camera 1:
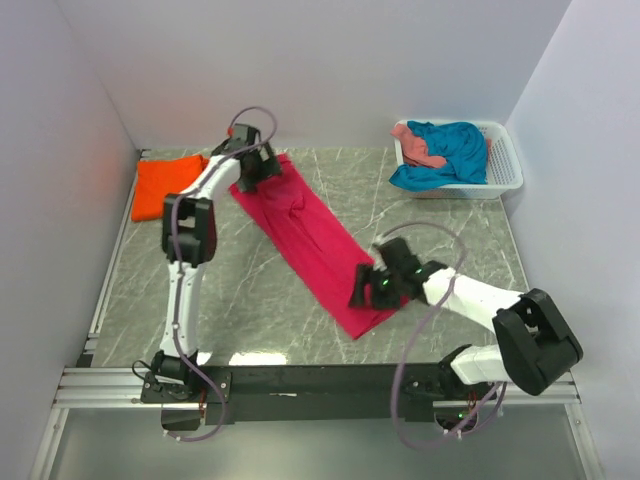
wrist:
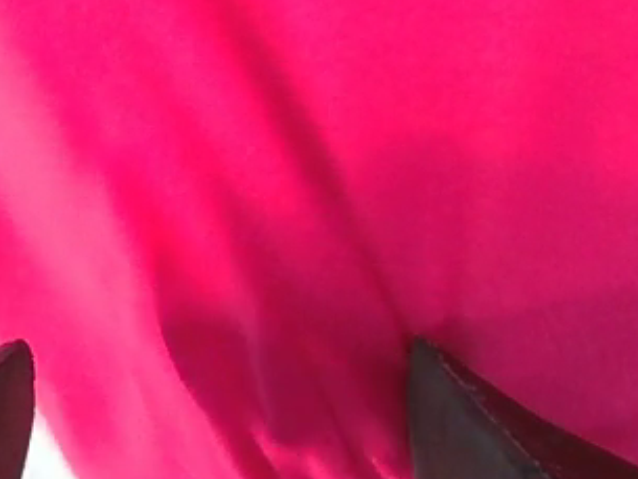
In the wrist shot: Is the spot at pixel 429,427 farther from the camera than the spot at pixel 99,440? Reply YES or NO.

NO

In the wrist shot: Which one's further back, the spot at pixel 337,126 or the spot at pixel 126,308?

The spot at pixel 126,308 is further.

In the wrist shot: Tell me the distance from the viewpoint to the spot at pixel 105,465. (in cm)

Depth: 20.6 cm.

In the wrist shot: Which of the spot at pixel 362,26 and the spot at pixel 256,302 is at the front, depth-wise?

The spot at pixel 362,26 is nearer.

